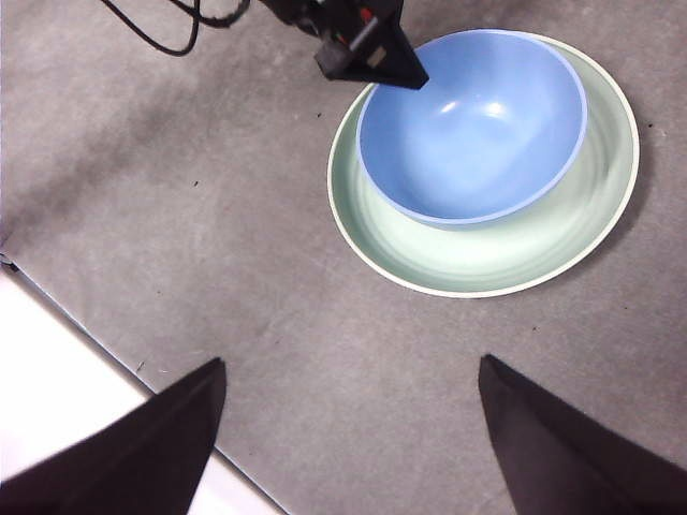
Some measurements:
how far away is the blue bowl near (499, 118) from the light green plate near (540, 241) Approximately 0.103 metres.
